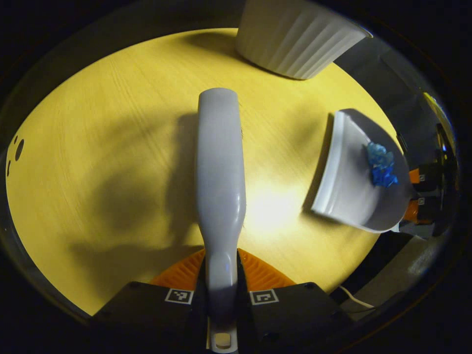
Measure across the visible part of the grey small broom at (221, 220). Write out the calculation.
Actual size ≈ 2.9 cm
Edge pixels: (198, 222), (243, 220)
Size in pixels = √((243 − 198)² + (222 − 220)²) = 45 px
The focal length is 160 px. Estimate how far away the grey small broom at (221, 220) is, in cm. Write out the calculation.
Distance = focal length × actual size ÷ size in pixels = 160 × 2.9 ÷ 45 = 10.3 cm
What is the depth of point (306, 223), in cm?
15.6
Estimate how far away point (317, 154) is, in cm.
17.0
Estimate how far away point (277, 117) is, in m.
0.17
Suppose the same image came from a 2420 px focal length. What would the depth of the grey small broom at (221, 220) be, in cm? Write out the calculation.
Distance = focal length × actual size ÷ size in pixels = 2420 × 2.9 ÷ 45 = 156.0 cm
